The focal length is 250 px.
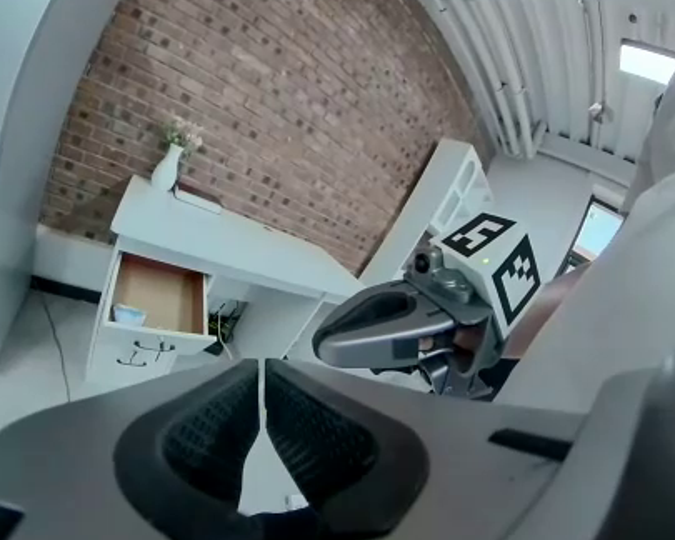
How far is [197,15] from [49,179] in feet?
3.63

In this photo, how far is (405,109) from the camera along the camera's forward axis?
1802 mm

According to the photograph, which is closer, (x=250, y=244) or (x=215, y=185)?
(x=250, y=244)

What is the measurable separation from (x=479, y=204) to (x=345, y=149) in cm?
179.7

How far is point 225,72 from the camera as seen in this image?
0.94 m

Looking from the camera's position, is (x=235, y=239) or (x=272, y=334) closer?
(x=235, y=239)

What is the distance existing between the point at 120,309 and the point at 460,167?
7.950 ft

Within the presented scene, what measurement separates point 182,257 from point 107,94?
3.001 feet

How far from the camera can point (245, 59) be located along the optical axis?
0.96m

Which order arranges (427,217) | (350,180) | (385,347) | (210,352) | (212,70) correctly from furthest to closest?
(427,217) > (350,180) > (210,352) > (212,70) > (385,347)

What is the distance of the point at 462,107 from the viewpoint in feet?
7.38

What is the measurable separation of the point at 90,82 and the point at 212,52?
0.61 metres

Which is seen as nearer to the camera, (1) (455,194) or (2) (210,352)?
(2) (210,352)

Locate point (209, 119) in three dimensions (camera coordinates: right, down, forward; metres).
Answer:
(-0.621, -0.772, 1.024)

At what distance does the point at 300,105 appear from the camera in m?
1.29

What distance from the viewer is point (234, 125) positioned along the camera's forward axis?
1.12 metres

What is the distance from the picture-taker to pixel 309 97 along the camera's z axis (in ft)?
4.25

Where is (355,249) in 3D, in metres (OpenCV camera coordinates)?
(0.167, -0.185, 2.309)

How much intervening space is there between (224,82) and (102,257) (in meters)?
1.17

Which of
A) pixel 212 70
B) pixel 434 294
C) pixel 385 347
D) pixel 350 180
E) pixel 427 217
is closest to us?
pixel 385 347

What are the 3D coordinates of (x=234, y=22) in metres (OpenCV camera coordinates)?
(-0.430, -1.221, 0.822)

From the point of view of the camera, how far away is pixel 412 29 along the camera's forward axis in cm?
144.5

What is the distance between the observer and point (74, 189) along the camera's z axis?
2.497 ft
